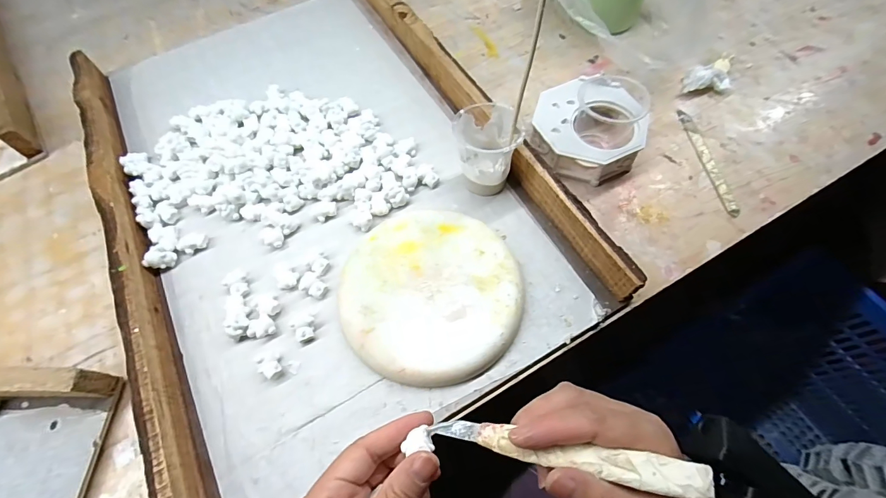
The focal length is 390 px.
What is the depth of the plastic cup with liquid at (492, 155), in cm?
39.4
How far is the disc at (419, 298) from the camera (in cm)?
35.8
